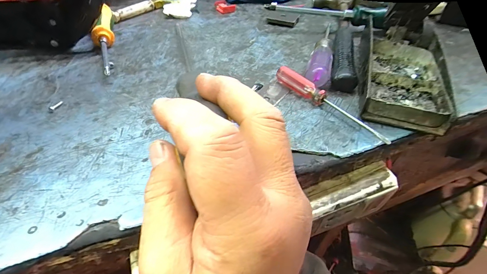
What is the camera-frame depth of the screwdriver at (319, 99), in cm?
23.5
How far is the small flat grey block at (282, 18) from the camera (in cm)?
38.2
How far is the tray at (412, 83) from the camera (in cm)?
26.1
